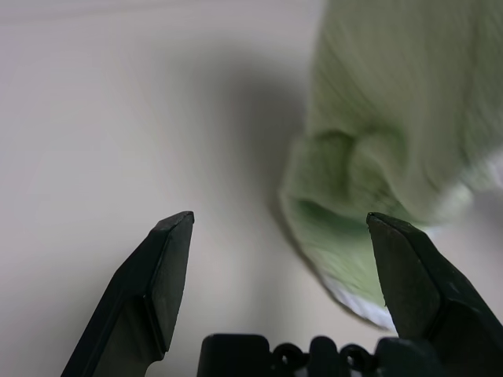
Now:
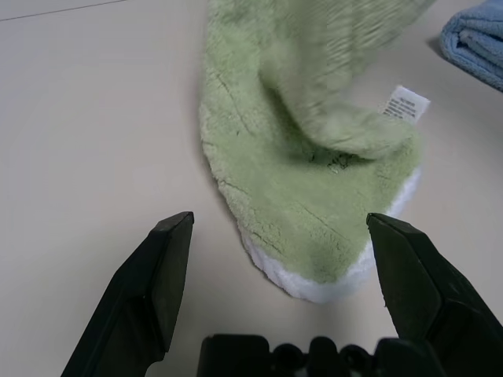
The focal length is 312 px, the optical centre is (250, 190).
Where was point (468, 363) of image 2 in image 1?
on the gripper
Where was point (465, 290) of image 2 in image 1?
on the gripper
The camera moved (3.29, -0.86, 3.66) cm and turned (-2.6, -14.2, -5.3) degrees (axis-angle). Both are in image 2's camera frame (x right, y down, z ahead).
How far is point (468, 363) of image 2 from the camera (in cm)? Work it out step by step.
Same point in image 1: it moves with the camera, so can't triangulate
Depth ≈ 6.7 cm
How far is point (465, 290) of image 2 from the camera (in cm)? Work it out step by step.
Same point in image 1: it moves with the camera, so can't triangulate
Depth ≈ 7.1 cm
